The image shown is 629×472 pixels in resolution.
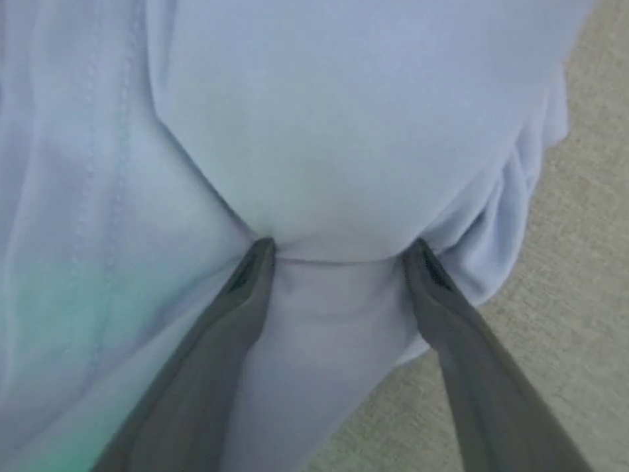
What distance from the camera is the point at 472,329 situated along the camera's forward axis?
0.074 metres

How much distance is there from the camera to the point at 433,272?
0.094m

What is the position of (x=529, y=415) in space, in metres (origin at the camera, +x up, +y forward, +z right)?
(-0.032, 0.055, 0.038)

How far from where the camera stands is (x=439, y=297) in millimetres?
85

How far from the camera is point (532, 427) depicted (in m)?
0.054

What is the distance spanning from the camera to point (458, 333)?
7.5 cm

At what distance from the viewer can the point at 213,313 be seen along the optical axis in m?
0.081

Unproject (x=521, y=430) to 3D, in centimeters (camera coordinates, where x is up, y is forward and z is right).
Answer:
(-3.3, 5.4, 3.5)

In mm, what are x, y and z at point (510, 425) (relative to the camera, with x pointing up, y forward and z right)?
(-33, 55, 34)

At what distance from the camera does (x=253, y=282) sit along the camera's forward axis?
3.60 inches

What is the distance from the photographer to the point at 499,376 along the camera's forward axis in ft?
0.207

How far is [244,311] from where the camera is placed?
0.277ft
